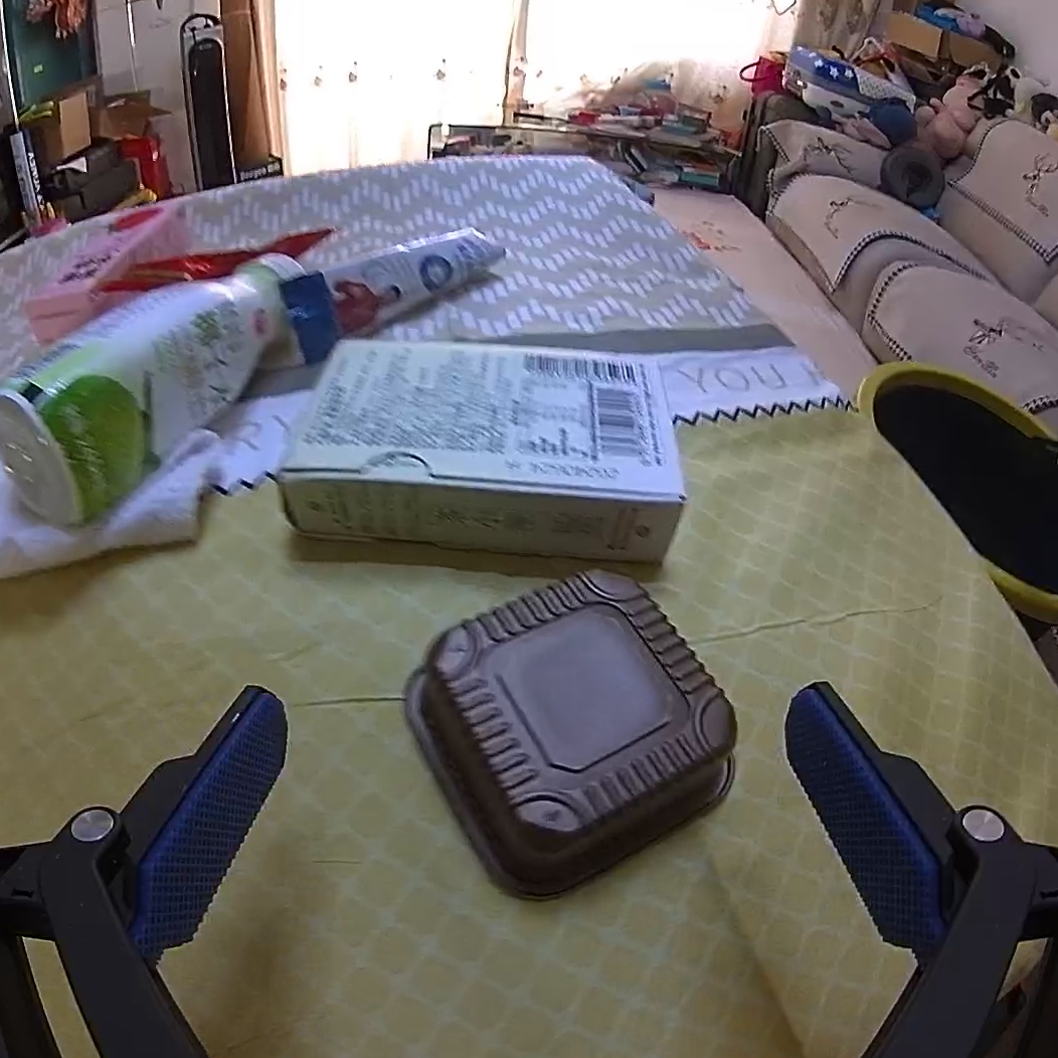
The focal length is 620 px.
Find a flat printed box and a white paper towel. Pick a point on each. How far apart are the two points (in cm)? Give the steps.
Flat printed box: at (485, 447), depth ≈ 17.3 cm
White paper towel: at (62, 537), depth ≈ 15.5 cm
Offset in the image plane ≈ 13.7 cm
Depth offset = 17.3 - 15.5 = 1.8 cm
Straight-line distance = √(offset in the image plane² + depth offset²) = √(13.7² + 1.8²) = 13.8 cm
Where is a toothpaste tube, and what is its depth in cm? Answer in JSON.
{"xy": [414, 276], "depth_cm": 26.7}
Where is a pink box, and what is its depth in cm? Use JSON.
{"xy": [103, 266], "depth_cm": 24.5}
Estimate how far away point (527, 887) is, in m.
0.12
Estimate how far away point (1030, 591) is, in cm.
25.3
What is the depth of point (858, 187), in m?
1.53
